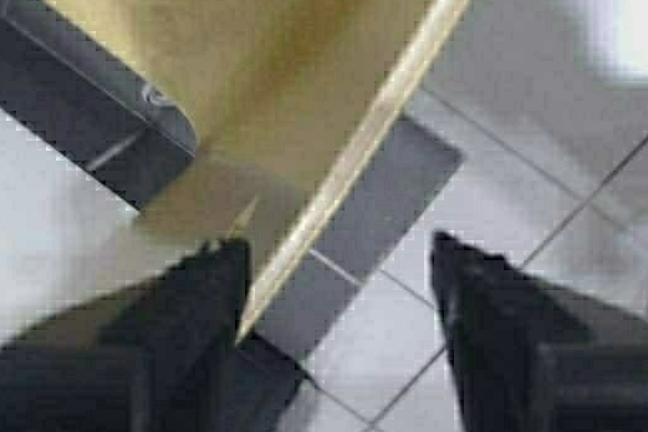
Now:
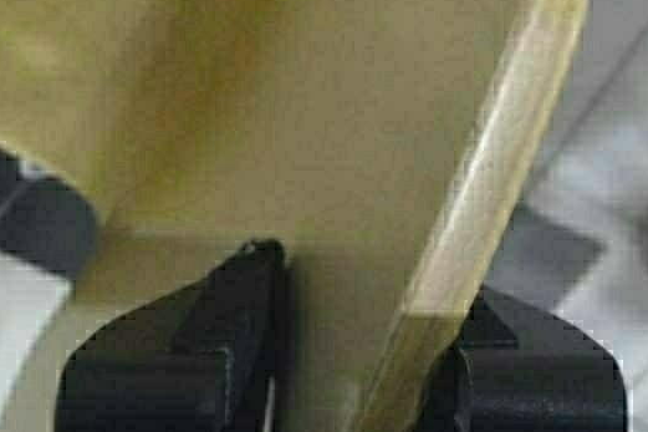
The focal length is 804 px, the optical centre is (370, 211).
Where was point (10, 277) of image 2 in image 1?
out of view
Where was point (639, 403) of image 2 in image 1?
hidden
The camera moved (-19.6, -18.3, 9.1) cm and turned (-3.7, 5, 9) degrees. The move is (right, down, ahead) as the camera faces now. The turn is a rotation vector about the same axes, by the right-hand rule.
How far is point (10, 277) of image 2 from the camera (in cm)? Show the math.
Same point in image 1: out of view, so can't triangulate
Depth by eye ~ 88.9 cm
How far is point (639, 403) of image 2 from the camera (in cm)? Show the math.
Same point in image 1: hidden, so can't triangulate
Depth by eye ~ 112.5 cm
